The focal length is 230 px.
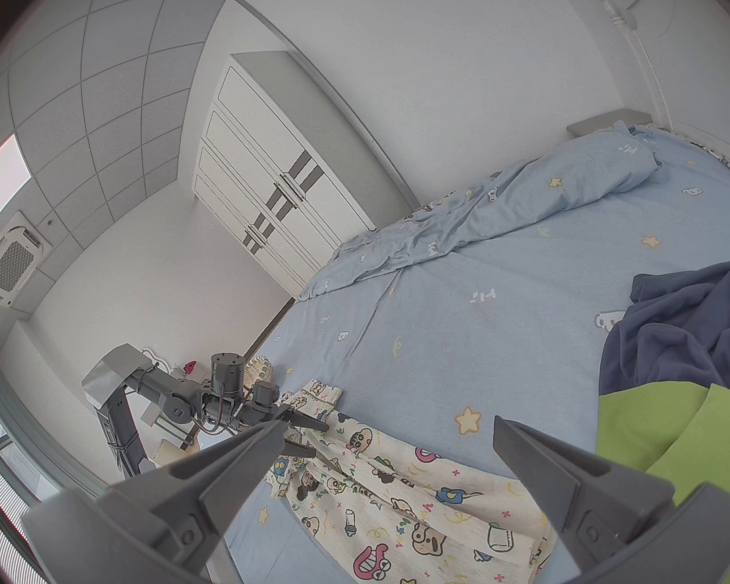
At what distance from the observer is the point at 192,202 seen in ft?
9.716

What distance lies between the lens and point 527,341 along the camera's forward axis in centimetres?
27.1

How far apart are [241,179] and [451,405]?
2.067 metres

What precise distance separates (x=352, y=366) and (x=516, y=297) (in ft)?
1.227

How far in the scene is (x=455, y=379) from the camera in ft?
1.014

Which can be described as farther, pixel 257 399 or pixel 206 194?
pixel 206 194

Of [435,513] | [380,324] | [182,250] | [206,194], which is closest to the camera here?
[435,513]

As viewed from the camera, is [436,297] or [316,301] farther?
[316,301]

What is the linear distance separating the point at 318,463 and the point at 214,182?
240.2cm

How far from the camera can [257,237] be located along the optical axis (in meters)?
2.117

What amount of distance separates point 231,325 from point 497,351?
354.4 cm

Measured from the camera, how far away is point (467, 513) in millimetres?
145

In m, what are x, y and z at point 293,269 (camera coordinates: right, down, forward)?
(-0.699, -0.227, 2.210)

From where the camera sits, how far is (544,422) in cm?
18.0

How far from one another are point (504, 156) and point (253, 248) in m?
2.361

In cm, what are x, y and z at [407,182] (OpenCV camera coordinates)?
(31.4, -83.3, 163.7)

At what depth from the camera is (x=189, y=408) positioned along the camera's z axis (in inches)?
11.46

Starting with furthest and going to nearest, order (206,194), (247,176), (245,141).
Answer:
(206,194) → (247,176) → (245,141)

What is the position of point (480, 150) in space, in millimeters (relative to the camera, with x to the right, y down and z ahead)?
(715, -913, 1225)

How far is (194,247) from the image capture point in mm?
2922

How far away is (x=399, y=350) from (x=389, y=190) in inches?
56.74

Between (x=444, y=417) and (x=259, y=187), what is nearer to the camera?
(x=444, y=417)

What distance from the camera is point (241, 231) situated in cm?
218.6
